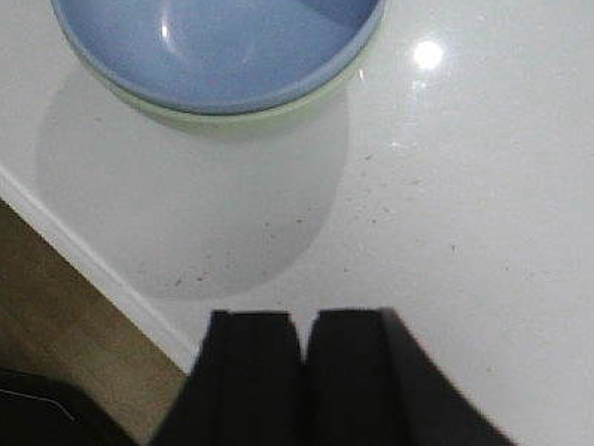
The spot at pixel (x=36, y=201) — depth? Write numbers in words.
three hundred eighteen millimetres
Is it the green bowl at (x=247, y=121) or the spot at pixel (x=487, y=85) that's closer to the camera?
the green bowl at (x=247, y=121)
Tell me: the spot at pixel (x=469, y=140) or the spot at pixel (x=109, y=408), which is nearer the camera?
the spot at pixel (x=469, y=140)
